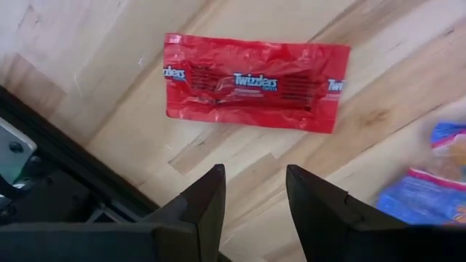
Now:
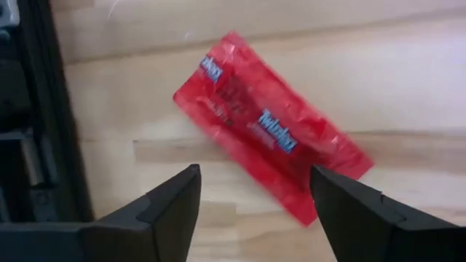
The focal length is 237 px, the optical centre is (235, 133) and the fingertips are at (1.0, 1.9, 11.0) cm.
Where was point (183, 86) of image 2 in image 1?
[167, 102]
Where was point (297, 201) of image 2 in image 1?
[310, 119]
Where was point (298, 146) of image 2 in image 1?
[280, 80]
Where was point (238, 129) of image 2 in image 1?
[227, 101]
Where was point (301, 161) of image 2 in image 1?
[290, 89]
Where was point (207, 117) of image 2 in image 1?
[200, 110]
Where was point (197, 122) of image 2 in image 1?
[197, 119]
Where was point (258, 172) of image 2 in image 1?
[267, 120]
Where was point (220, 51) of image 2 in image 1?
[171, 56]
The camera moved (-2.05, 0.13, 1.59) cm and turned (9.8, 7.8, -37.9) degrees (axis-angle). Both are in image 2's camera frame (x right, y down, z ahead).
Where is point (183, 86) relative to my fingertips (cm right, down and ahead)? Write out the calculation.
Same point in image 1: (167, 102)
Lens distortion: small
Without the rotation = (167, 102) rotated by (-9.8, -7.8, 37.9) degrees = (156, 93)
Shift in x = 156 - 183 = -27 px
Pixels from centre = 156 - 235 = -79 px
Depth = (focal length × move right - pixels from centre × move ahead) / shift = (237 × (-2.05) - (-79) × 1.59) / (-27) = (-485.85 - (-125.61)) / (-27) = -360.24 / (-27) = 13.3 cm
Right of the camera = (x - centre x) × depth / focal length = (183 - 235) × 13.3 / 237 = -2.9 cm
Down from the camera = (y - centre y) × depth / focal length = (86 - 133) × 13.3 / 237 = -2.6 cm
Offset = (right, down, depth) - fingertips = (-2.9, -2.6, 13.3) - (1.0, 1.9, 11.0) = (-3.9, -4.5, 2.3) cm
Between the fingers? no
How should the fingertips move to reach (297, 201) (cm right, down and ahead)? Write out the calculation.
Same point in image 1: (310, 119)
Lens distortion: small
Without the rotation = (310, 119) rotated by (-9.8, -7.8, 37.9) degrees = (259, 195)
Shift in x = 259 - 297 = -38 px
Pixels from centre = 259 - 235 = 24 px
Depth = (focal length × move right - pixels from centre × move ahead) / shift = (237 × (-2.05) - 24 × 1.59) / (-38) = (-485.85 - 38.16) / (-38) = -524.01 / (-38) = 13.8 cm
Right of the camera = (x - centre x) × depth / focal length = (297 - 235) × 13.8 / 237 = 3.6 cm
Down from the camera = (y - centre y) × depth / focal length = (201 - 133) × 13.8 / 237 = 4.0 cm
Offset = (right, down, depth) - fingertips = (3.6, 4.0, 13.8) - (1.0, 1.9, 11.0) = (2.6, 2.1, 2.8) cm
Between the fingers? no
